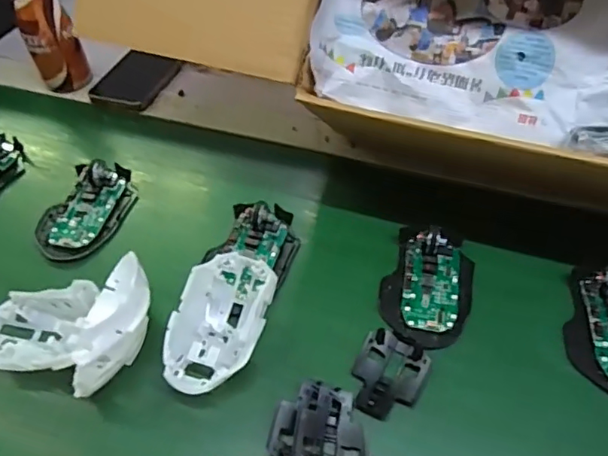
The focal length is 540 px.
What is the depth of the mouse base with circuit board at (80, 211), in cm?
51.2
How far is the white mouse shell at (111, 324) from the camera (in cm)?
40.1
